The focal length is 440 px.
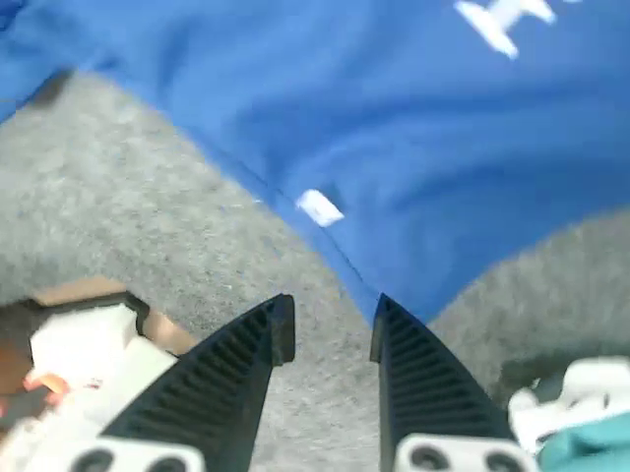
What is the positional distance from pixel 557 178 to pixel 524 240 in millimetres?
29

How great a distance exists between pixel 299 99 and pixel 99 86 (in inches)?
3.27

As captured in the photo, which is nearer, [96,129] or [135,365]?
[96,129]

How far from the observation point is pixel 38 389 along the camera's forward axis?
251 mm

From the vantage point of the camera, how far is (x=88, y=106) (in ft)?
0.601

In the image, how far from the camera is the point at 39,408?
0.794 ft

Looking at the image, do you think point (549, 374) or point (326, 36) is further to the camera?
point (549, 374)

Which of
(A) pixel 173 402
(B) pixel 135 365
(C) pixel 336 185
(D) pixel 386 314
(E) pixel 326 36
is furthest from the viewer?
(B) pixel 135 365

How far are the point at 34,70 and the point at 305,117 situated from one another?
11.2 centimetres

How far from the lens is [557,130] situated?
0.154 meters

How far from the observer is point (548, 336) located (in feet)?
0.707

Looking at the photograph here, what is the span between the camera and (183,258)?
0.711 ft

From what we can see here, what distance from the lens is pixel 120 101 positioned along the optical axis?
18.0 cm

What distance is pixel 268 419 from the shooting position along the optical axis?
0.893ft

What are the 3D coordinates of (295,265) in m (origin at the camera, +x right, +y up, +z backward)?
(-0.014, -0.014, -0.211)

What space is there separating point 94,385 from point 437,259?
192 mm

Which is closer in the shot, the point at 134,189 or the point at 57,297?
the point at 134,189

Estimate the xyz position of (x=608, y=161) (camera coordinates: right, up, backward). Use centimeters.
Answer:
(10.1, 2.7, -15.8)

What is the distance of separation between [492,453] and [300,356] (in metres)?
0.176

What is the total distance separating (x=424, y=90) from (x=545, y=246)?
9.0 cm

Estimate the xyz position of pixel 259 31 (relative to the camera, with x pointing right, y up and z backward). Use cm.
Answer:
(-2.2, 6.9, -15.1)

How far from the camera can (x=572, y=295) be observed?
202mm

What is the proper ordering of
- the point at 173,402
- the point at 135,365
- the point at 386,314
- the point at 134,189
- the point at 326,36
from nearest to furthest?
the point at 173,402, the point at 386,314, the point at 326,36, the point at 134,189, the point at 135,365
